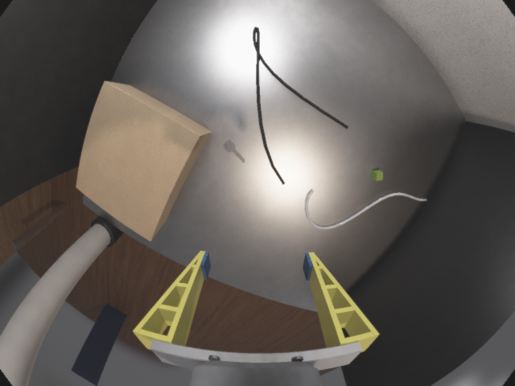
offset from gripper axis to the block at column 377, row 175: right: 262 mm / up: 5 mm
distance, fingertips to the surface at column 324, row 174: 295 mm
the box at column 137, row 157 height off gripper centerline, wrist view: up: 57 mm
